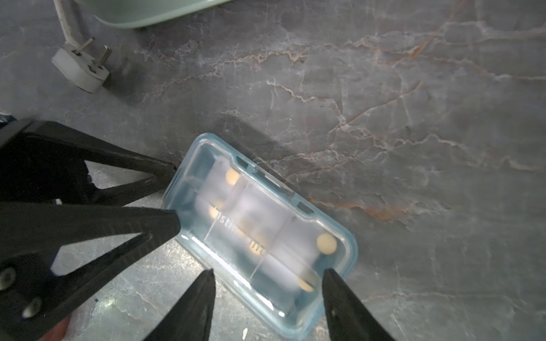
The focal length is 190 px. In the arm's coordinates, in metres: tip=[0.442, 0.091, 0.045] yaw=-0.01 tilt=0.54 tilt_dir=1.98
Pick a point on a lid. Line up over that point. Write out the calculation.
Lid: at (254, 232)
Going straight down, the gripper lands at: (277, 260)
Offset right in the picture ~ -0.014 m
Offset up in the picture ~ 0.014 m
Picture right, in the arm's axes = (cos(yaw), sin(yaw)) = (cos(-0.01), sin(-0.01)) = (1.000, -0.010)
Picture up, in the arm's axes = (-sin(yaw), cos(yaw)) = (0.010, 1.000)
Move = offset right * picture right + offset up * picture up = -0.014 * (1.000, -0.010) + 0.014 * (0.010, 1.000) = (-0.014, 0.014) m
Target = tip + move = (0.442, 0.091) + (-0.014, 0.014) = (0.428, 0.105) m
Distance to move = sqrt((-0.014)**2 + 0.014**2) = 0.01980 m
Lined up already (within 0.02 m)? 0.01980 < 0.02, so yes
